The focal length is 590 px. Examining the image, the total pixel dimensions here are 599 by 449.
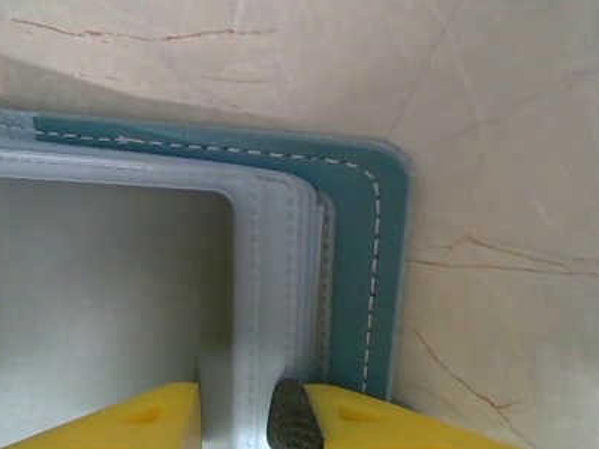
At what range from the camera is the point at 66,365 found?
0.315 feet

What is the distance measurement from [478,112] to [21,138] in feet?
0.228

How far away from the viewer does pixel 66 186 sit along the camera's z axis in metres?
0.083

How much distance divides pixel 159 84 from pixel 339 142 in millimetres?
28

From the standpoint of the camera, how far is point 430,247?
8.1 cm

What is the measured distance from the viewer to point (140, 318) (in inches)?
3.51

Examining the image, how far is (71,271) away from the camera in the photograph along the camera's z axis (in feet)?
0.291

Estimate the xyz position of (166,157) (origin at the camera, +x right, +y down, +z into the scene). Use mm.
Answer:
(-19, -9, 82)

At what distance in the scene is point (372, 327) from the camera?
0.282 ft

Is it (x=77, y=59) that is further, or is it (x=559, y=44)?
(x=77, y=59)

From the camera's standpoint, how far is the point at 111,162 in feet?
0.267

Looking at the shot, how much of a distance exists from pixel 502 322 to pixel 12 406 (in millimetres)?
82

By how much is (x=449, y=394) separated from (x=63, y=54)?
0.256 feet

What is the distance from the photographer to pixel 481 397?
89 millimetres

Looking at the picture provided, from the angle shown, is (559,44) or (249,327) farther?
(249,327)

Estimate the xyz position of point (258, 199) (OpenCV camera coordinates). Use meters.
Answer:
(-0.006, -0.003, 0.079)

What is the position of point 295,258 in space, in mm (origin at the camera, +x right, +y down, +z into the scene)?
(-1, 5, 81)

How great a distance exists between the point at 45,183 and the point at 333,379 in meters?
0.052

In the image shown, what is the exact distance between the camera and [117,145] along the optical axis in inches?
3.43

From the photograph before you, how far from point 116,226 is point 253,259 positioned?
0.069ft
